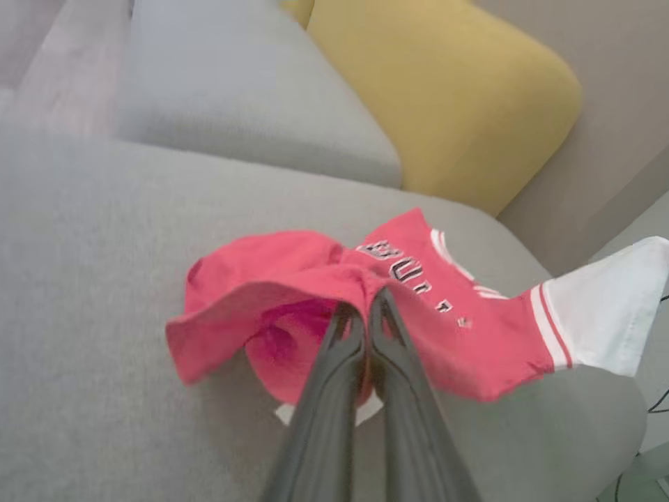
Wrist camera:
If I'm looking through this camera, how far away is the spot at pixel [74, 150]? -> 13.8 inches
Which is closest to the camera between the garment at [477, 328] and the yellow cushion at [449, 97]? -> The garment
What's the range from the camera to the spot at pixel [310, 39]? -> 51.6 inches
